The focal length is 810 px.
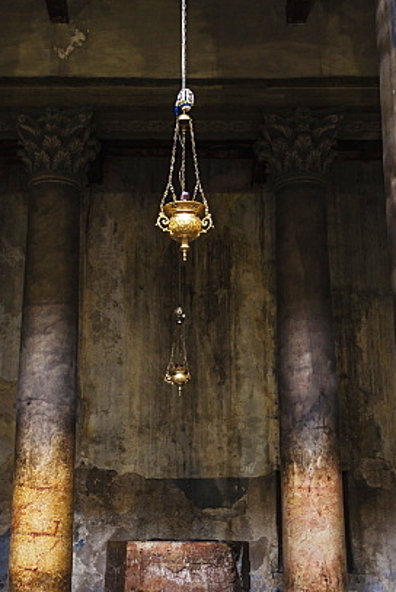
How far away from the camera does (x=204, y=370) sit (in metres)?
12.4

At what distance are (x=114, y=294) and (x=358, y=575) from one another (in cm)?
556

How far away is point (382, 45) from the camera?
15.4ft

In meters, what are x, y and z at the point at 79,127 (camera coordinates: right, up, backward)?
(-1.36, 1.91, -9.27)

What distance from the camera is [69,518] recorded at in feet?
27.4

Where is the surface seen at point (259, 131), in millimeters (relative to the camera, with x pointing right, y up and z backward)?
(730, 1947, -9758)

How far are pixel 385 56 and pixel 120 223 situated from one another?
861 cm

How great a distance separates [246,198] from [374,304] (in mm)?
2653

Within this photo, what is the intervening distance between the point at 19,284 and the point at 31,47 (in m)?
4.36

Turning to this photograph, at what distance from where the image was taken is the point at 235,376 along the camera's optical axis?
12409mm

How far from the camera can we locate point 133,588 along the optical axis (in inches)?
360

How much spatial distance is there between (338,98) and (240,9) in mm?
1507

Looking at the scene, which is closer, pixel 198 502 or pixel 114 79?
pixel 114 79

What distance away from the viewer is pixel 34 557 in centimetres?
800

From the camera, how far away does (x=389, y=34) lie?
461cm

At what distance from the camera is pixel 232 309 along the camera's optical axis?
1267 centimetres

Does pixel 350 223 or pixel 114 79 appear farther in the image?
pixel 350 223

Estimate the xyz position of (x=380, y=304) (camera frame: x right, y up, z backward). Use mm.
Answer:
(2864, -154, -12782)

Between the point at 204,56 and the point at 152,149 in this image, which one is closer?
the point at 204,56

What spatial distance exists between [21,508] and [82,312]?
4705 mm

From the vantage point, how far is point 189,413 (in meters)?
12.3
